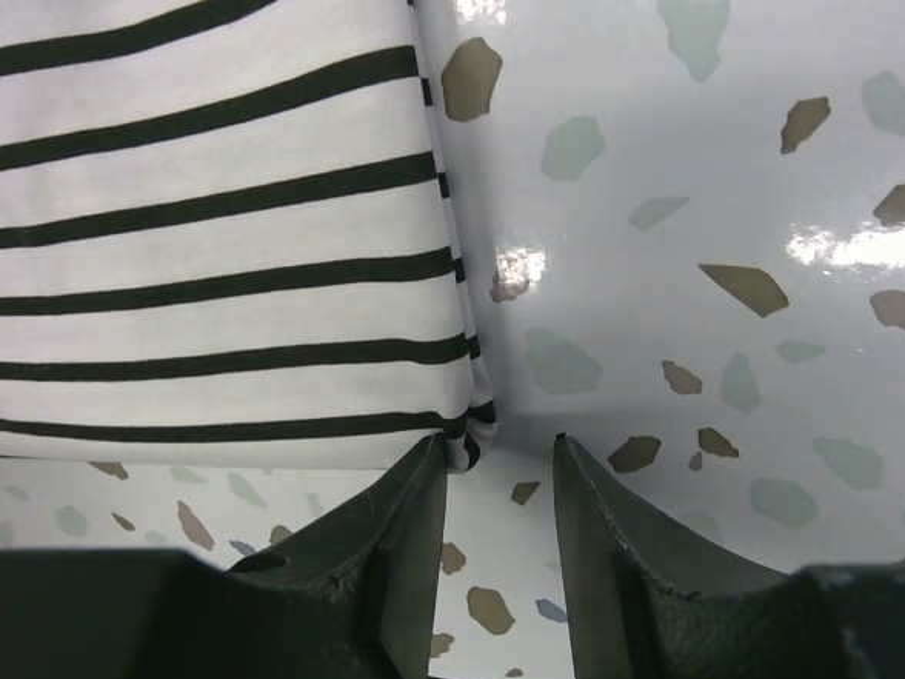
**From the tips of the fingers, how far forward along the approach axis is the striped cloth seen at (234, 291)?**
2.8 centimeters

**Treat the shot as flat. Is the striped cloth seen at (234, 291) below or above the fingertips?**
above

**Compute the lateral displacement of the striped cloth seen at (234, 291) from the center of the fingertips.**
6.4 centimeters left

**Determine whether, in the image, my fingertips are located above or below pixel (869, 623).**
above

